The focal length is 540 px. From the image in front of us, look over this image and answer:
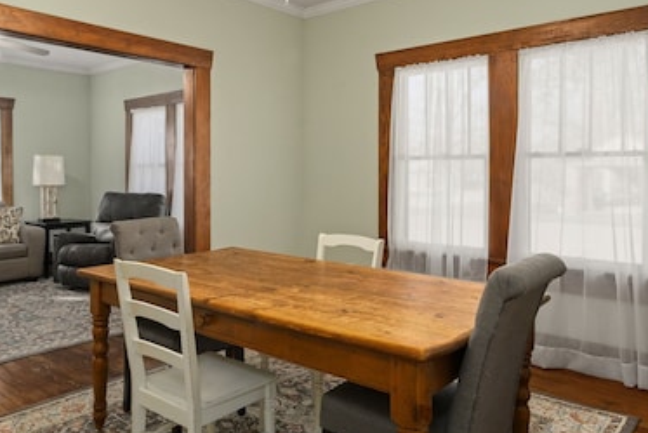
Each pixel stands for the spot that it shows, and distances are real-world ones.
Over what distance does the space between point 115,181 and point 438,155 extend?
4.86 metres

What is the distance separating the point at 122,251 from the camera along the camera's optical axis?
380cm

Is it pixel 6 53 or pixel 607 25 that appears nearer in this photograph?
pixel 607 25

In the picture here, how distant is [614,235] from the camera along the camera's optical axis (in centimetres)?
344

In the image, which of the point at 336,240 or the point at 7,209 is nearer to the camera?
the point at 336,240

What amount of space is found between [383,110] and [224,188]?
1.43 metres

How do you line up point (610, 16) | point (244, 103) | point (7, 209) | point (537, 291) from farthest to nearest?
point (7, 209)
point (244, 103)
point (610, 16)
point (537, 291)

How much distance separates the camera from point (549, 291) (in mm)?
3711

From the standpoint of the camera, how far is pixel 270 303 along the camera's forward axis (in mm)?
1938

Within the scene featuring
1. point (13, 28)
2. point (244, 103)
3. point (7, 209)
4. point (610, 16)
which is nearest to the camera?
point (13, 28)

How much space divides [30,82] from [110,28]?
4.29 metres

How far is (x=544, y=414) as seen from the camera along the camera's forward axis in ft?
9.71

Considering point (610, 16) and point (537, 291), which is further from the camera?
point (610, 16)

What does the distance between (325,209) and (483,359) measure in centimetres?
327

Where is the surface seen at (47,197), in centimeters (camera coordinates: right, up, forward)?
(-365, 25, 676)

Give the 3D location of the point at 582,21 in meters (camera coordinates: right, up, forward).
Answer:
(1.61, 1.23, 3.46)

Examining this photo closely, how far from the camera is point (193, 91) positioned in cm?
398

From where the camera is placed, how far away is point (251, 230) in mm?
4485

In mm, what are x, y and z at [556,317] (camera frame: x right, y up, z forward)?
(1488, -640, 3675)

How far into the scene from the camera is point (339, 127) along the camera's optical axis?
466cm

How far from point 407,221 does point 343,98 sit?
121cm

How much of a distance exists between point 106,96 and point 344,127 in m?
4.23

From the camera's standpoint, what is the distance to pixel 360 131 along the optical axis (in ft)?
14.8
